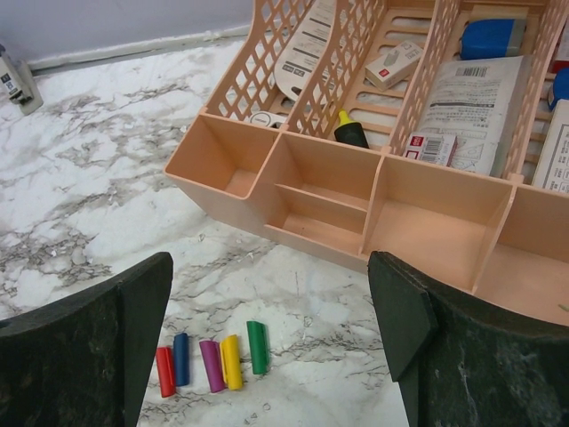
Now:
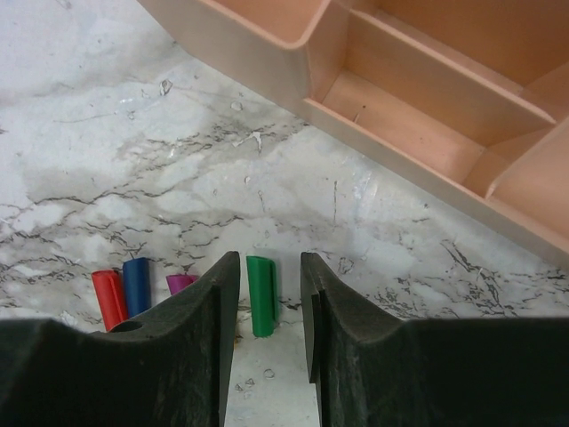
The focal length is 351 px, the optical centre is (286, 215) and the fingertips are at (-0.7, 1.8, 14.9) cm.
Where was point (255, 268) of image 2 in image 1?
[252, 329]
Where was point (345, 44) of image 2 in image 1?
[282, 199]
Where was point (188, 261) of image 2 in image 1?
[212, 333]
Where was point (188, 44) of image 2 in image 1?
[212, 214]
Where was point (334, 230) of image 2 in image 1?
[298, 300]
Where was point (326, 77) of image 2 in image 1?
[277, 215]
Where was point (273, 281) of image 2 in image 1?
[264, 337]
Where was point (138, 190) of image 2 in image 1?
[184, 295]
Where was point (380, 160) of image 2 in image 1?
[318, 255]
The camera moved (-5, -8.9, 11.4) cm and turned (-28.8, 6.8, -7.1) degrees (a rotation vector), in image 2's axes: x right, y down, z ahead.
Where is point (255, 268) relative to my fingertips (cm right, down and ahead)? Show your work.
Same point in image 1: (252, 329)
Lens distortion: small
With the camera's turn undone = (252, 329) rotated by (28.8, -6.8, 7.1) degrees = (207, 141)
Disparity in y = 141 - 268 = -127 px
Pixels from centre = 141 - 215 = -74 px
Depth = (focal length * move down - pixels from centre * move ahead) / disparity = (351 * (-8.9) - (-74) * 11.4) / (-127) = (-3123.9 - (-843.6)) / (-127) = -2280.3 / (-127) = 18.0 cm
Right of the camera = (x - centre x) * depth / focal length = (255 - 286) * 18.0 / 351 = -1.6 cm
Down from the camera = (y - centre y) * depth / focal length = (268 - 215) * 18.0 / 351 = 2.7 cm
Offset = (right, down, depth) - fingertips = (-1.6, 2.7, 18.0) - (-0.7, 1.8, 14.9) = (-0.9, 0.9, 3.1) cm
Between the fingers? no
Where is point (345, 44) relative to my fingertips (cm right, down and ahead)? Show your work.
Same point in image 1: (282, 199)
Lens distortion: small
With the camera's turn undone = (282, 199) rotated by (28.8, -6.8, 7.1) degrees = (250, -4)
Disparity in x = 250 - 345 = -95 px
Pixels from centre = 250 - 286 = -36 px
Depth = (focal length * move right - pixels from centre * move ahead) / disparity = (351 * (-5) - (-36) * 11.4) / (-95) = (-1755 - (-410.4)) / (-95) = -1344.6 / (-95) = 14.2 cm
Right of the camera = (x - centre x) * depth / focal length = (345 - 286) * 14.2 / 351 = 2.4 cm
Down from the camera = (y - centre y) * depth / focal length = (44 - 215) * 14.2 / 351 = -6.9 cm
Offset = (right, down, depth) - fingertips = (2.4, -6.9, 14.2) - (-0.7, 1.8, 14.9) = (3.1, -8.7, -0.7) cm
Between the fingers? no
